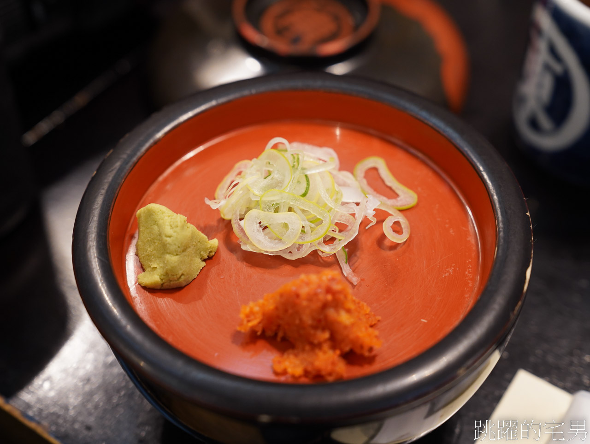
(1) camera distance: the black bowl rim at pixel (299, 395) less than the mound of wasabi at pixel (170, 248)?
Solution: Yes.
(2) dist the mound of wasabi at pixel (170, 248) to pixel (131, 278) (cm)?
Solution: 2 cm.
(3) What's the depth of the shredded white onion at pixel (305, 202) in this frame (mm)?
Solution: 235 mm.
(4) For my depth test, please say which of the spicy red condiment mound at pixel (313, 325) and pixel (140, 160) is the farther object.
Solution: Pixel (140, 160).
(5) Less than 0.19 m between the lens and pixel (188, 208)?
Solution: No.
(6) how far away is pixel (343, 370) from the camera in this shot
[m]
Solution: 0.21 m.
